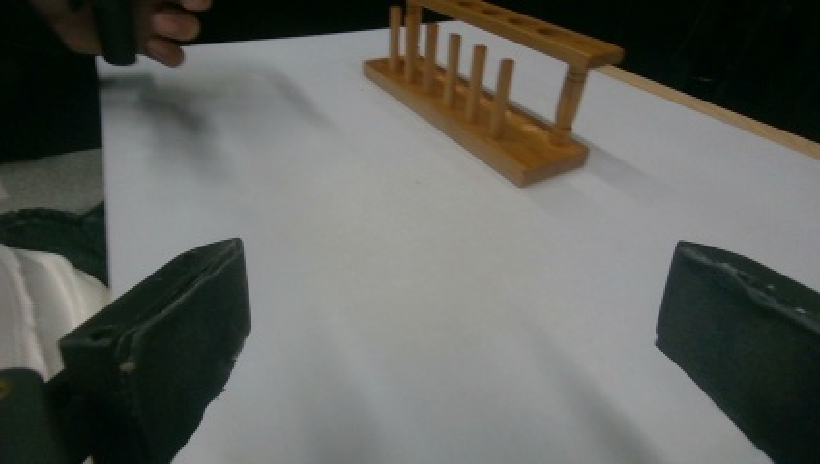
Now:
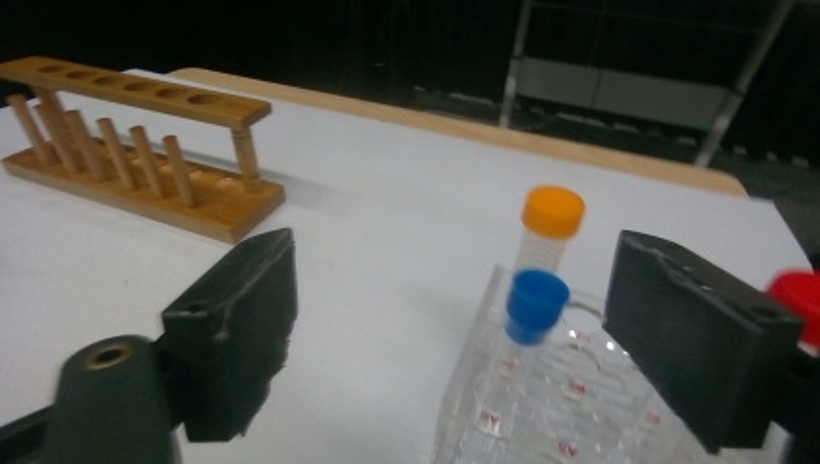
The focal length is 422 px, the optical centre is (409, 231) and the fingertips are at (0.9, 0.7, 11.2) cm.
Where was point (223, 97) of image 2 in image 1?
[573, 36]
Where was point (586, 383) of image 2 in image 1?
out of view
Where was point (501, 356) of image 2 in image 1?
out of view
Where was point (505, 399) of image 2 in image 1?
out of view
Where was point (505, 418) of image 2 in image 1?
out of view
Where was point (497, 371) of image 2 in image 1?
out of view
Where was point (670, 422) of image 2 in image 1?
out of view
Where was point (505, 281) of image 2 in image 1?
out of view
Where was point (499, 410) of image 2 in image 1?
out of view
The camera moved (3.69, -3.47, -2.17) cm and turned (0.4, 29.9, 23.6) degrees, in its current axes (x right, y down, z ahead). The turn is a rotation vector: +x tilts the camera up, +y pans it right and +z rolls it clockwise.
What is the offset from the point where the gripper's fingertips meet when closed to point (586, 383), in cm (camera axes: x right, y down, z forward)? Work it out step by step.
Same point in image 1: out of view, so can't triangulate
Depth by eye: about 15.0 cm
Right of the camera = (x - centre x) * depth / focal length = (586 - 409) * 15.0 / 422 = 6.3 cm
Down from the camera = (y - centre y) * depth / focal length = (383 - 231) * 15.0 / 422 = 5.4 cm
From the fingertips = (right, down, depth) - fingertips = (6.3, 5.4, 15.0) - (0.9, 0.7, 11.2) = (5.4, 4.7, 3.8) cm
Would closing now pinch that exact spot? no
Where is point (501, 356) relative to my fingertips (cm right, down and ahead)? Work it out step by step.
Same point in image 1: out of view, so can't triangulate
Depth by eye: about 15.5 cm
Right of the camera = (x - centre x) * depth / focal length = (501 - 409) * 15.5 / 422 = 3.4 cm
Down from the camera = (y - centre y) * depth / focal length = (356 - 231) * 15.5 / 422 = 4.6 cm
From the fingertips = (right, down, depth) - fingertips = (3.4, 4.6, 15.5) - (0.9, 0.7, 11.2) = (2.5, 3.9, 4.3) cm
Would closing now pinch that exact spot? no
